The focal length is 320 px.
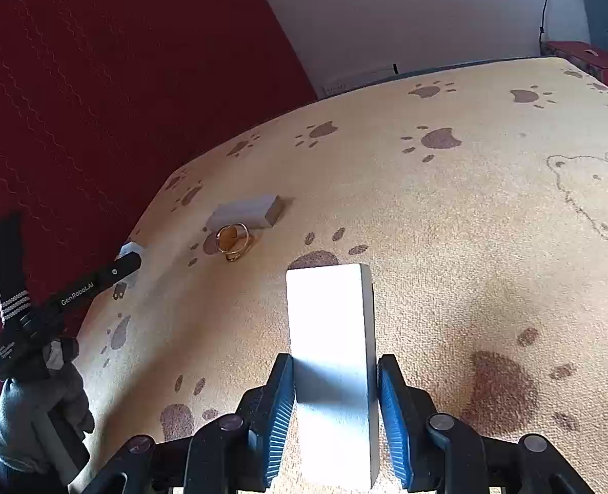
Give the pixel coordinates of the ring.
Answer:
(234, 240)

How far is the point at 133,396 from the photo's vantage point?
0.232 metres

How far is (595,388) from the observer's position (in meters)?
0.089

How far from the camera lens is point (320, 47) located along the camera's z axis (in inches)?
54.91

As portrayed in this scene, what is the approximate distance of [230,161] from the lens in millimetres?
477

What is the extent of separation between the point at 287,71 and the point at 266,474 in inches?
59.16

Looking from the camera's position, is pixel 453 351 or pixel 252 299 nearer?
pixel 453 351

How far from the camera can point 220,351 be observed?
0.219m

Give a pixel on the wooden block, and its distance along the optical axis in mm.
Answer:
(245, 212), 304 mm

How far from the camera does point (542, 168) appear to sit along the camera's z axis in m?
0.192

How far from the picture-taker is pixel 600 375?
0.091 metres

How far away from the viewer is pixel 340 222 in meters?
0.251

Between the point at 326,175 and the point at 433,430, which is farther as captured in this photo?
the point at 326,175

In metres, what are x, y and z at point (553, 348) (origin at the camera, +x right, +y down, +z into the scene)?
(0.123, 0.047, 0.114)

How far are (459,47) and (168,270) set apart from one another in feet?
5.173

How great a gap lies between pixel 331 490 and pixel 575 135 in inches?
13.29

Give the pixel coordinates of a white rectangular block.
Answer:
[331,350]

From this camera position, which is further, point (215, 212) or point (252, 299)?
point (215, 212)

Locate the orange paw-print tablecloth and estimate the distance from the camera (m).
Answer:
(490, 227), 0.181 m

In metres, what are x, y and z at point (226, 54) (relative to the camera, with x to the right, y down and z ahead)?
(-0.273, -0.651, 0.903)

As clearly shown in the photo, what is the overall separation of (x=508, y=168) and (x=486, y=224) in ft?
0.219
